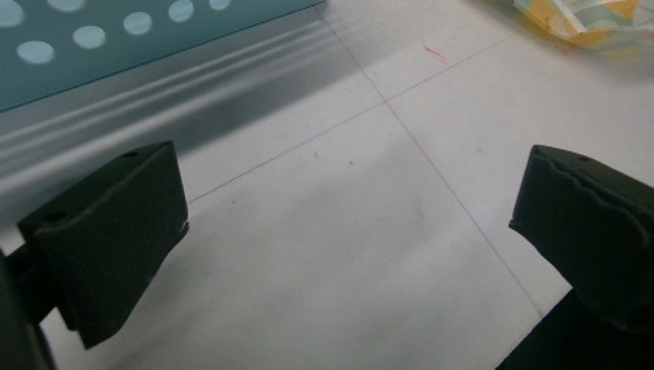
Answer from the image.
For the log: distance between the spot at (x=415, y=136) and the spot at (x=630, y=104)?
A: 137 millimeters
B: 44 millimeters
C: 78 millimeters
A: 137 millimeters
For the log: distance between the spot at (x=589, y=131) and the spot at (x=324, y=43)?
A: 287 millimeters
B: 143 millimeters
B: 143 millimeters
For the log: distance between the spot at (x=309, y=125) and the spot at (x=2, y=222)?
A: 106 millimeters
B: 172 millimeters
A: 106 millimeters
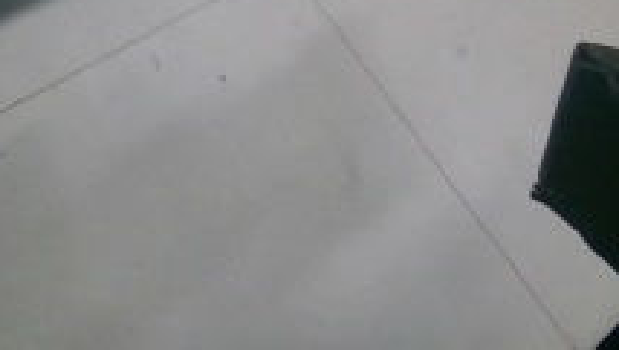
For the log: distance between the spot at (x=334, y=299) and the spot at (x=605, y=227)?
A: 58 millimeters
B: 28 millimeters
A: 58 millimeters
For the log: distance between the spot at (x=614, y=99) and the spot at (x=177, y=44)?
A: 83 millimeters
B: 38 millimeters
A: 83 millimeters
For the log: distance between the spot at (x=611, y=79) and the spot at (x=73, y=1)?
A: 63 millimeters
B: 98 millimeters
B: 98 millimeters
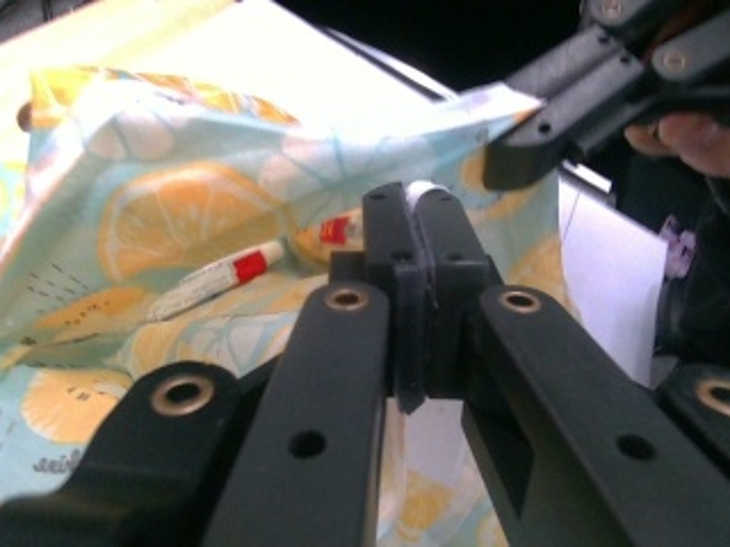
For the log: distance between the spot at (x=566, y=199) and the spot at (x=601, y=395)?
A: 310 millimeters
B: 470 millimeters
B: 470 millimeters
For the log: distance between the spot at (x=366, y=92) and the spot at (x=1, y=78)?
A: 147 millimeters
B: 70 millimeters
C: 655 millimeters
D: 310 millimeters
D: 310 millimeters
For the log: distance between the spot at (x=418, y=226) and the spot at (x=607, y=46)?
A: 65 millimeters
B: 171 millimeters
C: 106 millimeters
C: 106 millimeters
